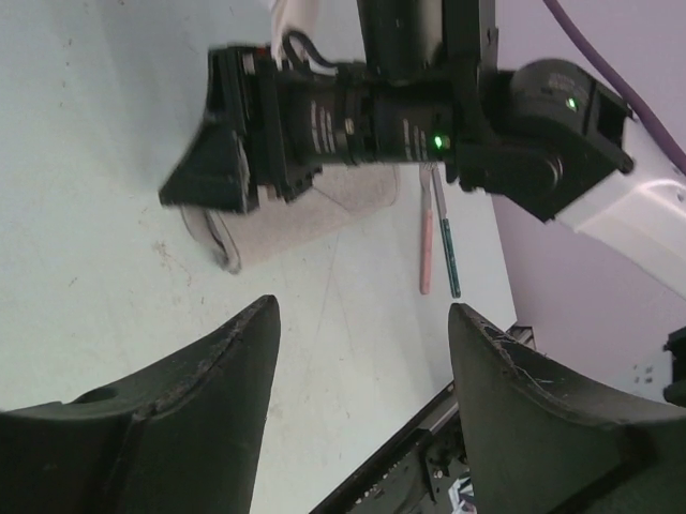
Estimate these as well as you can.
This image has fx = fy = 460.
**Which has the lower depth value, the case @ (309, 220) or the teal handle @ (450, 258)?**
the case

**Please verify whether the lens is less than 37 in from the surface at (339, 301).**
yes

**What depth does the camera see the surface at (59, 312) at (inches)? Roughly is fine.**
about 12 in

**Is the surface at (34, 146) at a shallower depth than the surface at (571, 215)?**
no

**quick q: the surface at (27, 222) farther from cam than the surface at (446, 75)?**
yes

**How far is the case @ (309, 220) away from the teal handle @ (450, 258) (inches)? Roughly is fine.**
about 11 in

**Depth to the surface at (394, 187), please. Answer in inches. Roughly is fine.**
about 22 in

